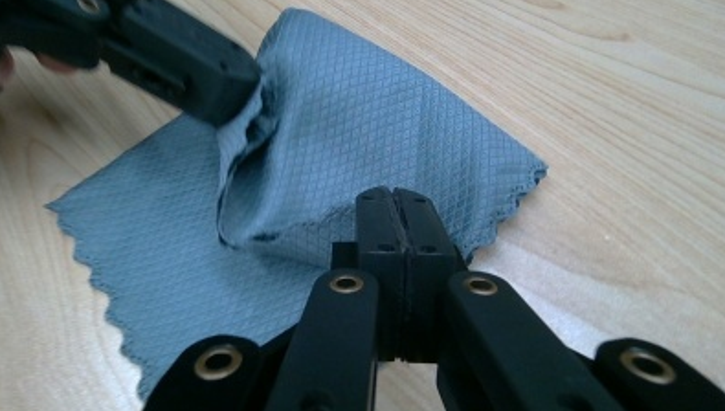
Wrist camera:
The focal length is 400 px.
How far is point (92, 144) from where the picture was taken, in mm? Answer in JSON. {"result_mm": 162}
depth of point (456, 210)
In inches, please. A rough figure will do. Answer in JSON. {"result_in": 4}
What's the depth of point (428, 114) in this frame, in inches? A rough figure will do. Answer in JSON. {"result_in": 5}
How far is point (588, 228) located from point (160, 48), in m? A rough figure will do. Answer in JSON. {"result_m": 0.14}
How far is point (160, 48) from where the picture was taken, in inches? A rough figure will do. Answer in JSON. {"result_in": 5}
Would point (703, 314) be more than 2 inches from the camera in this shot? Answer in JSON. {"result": true}
